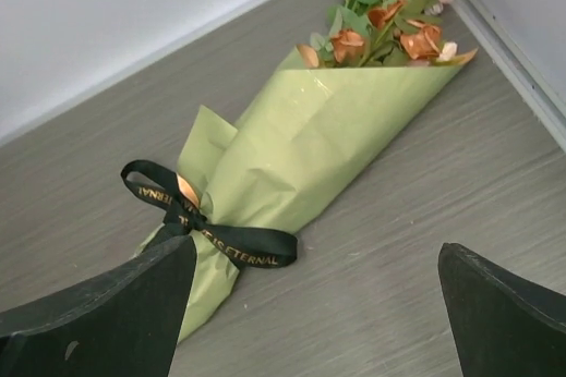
Measuring in pixels up from the bottom edge of the photo, is the bouquet seen at (251, 181) at a greater height than the black ribbon seen at (263, 248)?
Answer:
yes
To nudge the bouquet seen at (251, 181) with the gripper, which way should the gripper head, right or left, from the camera's view?
Answer:
left
